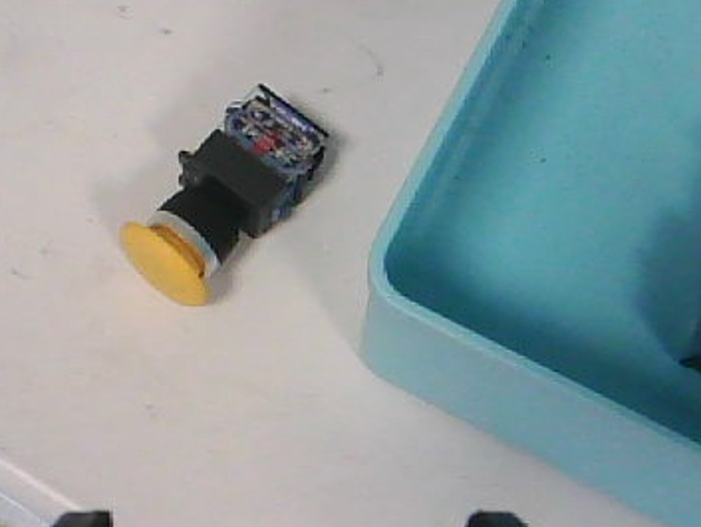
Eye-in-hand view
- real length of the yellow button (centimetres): 3.8
